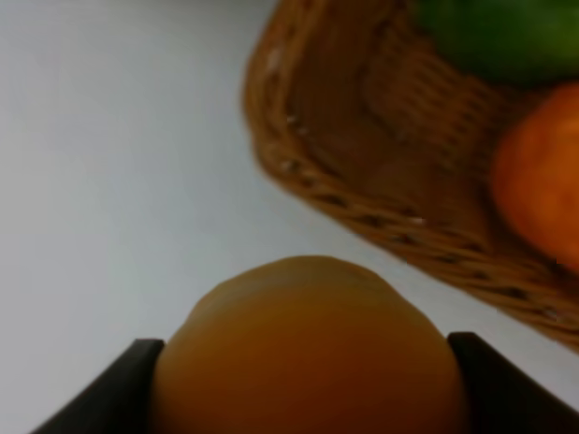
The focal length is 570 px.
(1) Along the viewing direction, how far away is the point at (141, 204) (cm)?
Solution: ~24.9 cm
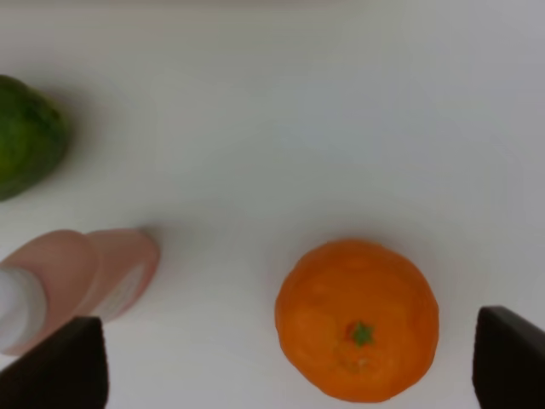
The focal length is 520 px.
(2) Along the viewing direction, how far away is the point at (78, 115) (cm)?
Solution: ~28.6 cm
